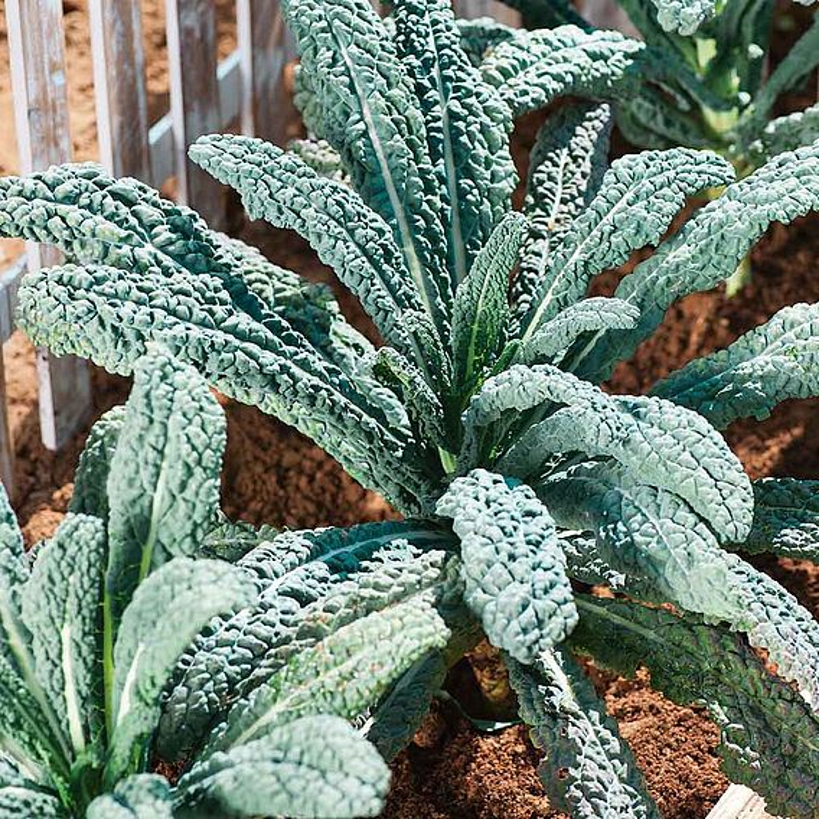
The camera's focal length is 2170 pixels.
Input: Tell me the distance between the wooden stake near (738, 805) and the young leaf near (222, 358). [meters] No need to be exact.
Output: 0.5
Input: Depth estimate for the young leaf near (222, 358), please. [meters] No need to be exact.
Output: 1.5
